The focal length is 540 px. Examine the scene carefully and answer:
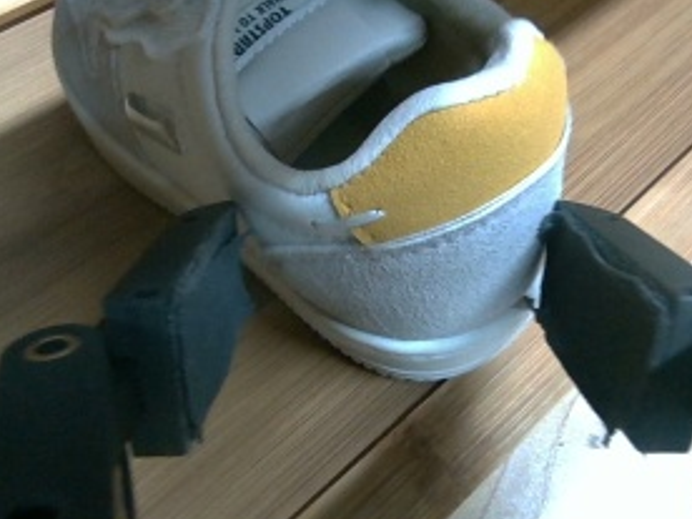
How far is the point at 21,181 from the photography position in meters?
0.170

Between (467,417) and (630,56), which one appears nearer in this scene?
(467,417)

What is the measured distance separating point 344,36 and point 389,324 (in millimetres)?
60

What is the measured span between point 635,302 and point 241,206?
66 mm

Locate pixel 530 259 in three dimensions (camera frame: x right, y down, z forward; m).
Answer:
(0.034, 0.000, 0.098)

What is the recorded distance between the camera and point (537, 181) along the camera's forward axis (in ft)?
0.307

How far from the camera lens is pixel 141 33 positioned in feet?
0.331

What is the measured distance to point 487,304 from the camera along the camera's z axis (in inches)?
3.95

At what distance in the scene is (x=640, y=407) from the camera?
0.079 metres

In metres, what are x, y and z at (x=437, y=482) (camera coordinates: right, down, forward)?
(0.021, 0.051, 0.123)

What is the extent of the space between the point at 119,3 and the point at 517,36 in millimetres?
78

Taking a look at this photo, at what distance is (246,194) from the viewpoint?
95mm

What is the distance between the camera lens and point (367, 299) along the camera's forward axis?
0.375 feet

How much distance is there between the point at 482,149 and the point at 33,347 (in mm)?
76

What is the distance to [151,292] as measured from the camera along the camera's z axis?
0.250 ft

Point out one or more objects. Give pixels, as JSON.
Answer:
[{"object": "shoe", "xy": [329, 169]}]

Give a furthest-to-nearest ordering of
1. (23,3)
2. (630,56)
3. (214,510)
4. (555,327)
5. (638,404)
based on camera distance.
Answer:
(23,3), (630,56), (214,510), (555,327), (638,404)

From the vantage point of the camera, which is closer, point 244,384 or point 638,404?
point 638,404
